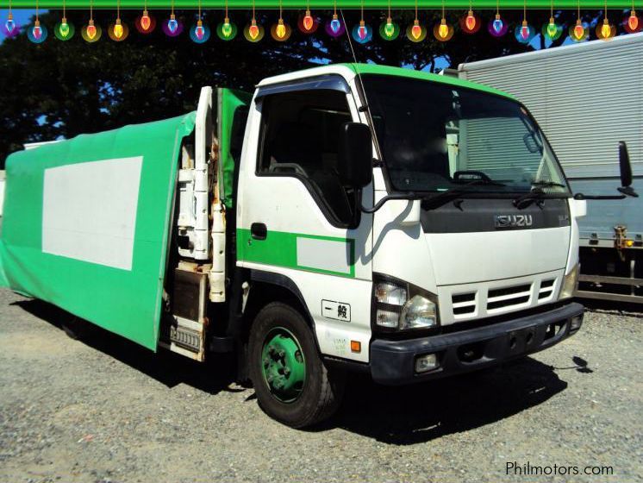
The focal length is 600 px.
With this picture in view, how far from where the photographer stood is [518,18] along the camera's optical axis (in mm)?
13023

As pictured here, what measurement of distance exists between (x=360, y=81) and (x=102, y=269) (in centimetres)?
340

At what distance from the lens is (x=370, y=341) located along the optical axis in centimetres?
363

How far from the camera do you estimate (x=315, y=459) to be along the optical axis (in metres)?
3.89

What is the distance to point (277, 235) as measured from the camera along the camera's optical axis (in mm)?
4289

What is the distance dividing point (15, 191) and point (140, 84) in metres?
6.77

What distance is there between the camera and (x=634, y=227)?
762cm

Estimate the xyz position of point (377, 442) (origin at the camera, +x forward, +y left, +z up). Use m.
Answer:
(4.14, -0.39, -1.40)

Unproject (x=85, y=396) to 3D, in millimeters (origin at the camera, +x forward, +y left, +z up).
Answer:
(5172, 2046, -1343)

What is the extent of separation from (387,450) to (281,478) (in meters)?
0.78

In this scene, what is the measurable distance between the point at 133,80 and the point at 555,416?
12947mm

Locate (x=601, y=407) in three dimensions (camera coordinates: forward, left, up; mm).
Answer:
(4770, -2239, -1328)

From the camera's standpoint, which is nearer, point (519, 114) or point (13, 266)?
point (519, 114)

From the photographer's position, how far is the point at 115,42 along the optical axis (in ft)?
49.6

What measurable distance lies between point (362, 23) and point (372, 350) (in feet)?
19.6

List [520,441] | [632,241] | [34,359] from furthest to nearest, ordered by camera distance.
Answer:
[632,241] > [34,359] > [520,441]

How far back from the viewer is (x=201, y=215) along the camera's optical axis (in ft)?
15.2

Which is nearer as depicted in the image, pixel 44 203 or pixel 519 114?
pixel 519 114

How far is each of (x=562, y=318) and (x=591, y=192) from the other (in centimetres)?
418

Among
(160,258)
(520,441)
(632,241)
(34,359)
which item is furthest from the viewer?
(632,241)

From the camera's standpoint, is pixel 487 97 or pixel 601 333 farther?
pixel 601 333

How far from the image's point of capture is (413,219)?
11.5 feet

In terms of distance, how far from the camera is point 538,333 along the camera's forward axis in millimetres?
4098
